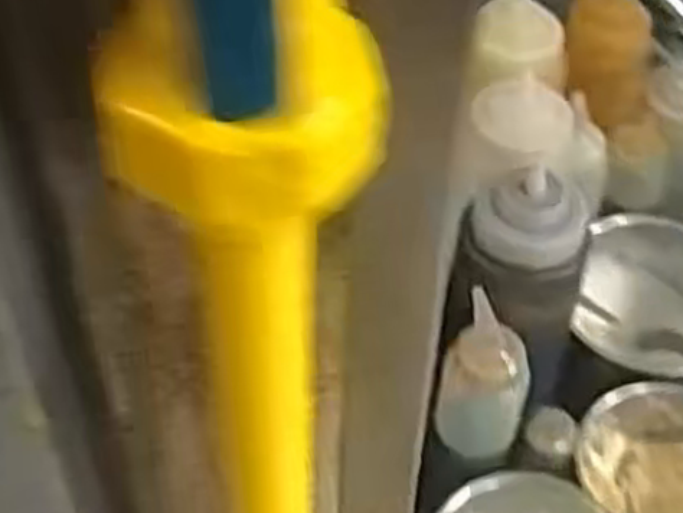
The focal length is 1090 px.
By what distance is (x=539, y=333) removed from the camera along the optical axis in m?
0.722

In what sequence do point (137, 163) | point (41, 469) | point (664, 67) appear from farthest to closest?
point (664, 67) > point (41, 469) > point (137, 163)

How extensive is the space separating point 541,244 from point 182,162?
0.407 m

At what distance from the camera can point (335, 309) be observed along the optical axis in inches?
14.65

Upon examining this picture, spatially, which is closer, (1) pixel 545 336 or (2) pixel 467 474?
(2) pixel 467 474

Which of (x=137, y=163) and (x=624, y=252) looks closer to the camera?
(x=137, y=163)

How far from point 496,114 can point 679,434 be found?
0.251 m

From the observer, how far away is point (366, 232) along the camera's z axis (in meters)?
0.349

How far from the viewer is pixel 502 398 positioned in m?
0.632

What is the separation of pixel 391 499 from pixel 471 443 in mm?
199

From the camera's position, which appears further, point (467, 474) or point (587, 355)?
point (587, 355)

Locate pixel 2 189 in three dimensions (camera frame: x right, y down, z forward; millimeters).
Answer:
(-88, -18, 291)

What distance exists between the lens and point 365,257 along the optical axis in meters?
0.357

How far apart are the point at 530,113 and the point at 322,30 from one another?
0.462 meters

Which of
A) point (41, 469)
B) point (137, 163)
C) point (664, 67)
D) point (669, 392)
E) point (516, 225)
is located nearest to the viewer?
point (137, 163)

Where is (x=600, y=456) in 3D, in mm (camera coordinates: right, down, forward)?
(169, 130, 707)

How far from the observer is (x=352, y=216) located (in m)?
0.344

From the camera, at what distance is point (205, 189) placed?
226 millimetres

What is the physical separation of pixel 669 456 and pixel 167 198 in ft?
1.848

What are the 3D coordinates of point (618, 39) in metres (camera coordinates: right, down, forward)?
(0.192, -0.150, 0.734)

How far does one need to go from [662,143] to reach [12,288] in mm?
548

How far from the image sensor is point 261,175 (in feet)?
0.721

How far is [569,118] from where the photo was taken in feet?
2.255
